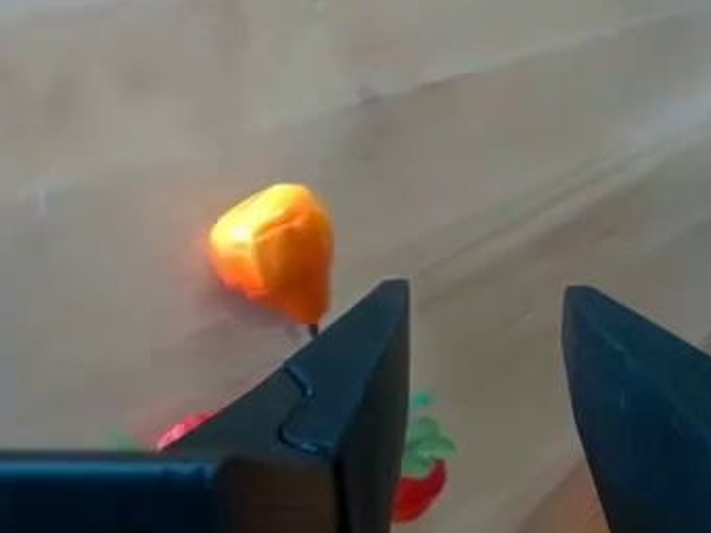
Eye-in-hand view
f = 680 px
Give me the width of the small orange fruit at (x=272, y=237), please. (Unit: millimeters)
30 millimeters.

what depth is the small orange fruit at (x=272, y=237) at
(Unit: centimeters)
16.5 centimeters.

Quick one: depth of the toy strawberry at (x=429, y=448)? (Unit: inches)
7.4 inches.

